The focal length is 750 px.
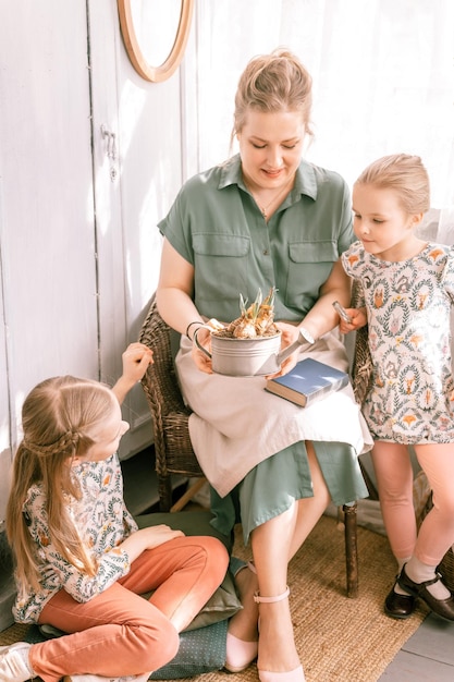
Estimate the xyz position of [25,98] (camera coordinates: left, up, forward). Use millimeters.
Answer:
(475, 571, 1765)

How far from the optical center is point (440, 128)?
2.18 metres

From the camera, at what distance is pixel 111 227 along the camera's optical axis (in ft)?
7.03

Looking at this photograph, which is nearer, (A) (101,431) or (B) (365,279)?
(A) (101,431)

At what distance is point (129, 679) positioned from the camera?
65.5 inches

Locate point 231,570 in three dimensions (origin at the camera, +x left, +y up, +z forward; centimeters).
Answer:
(-1, -61, 198)

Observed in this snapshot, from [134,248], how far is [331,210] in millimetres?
602

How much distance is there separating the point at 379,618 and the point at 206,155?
1.55 meters

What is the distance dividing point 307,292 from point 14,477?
96 centimetres

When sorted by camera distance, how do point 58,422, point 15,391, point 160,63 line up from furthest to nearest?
point 160,63 → point 15,391 → point 58,422

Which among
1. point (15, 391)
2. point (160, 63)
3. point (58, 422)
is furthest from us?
point (160, 63)

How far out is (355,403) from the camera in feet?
6.36

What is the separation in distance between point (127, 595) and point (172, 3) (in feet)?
5.49

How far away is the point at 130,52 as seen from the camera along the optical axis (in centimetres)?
209

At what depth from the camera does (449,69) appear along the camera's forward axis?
2135mm

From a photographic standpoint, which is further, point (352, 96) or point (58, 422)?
point (352, 96)

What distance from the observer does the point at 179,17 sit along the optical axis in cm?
227

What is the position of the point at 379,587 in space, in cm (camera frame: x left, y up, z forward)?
(-44, -70, 214)

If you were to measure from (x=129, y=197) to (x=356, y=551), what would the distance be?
120cm

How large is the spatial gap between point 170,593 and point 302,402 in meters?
0.55

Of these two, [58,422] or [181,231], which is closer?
[58,422]

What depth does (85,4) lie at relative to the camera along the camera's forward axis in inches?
75.6

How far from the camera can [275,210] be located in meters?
2.09
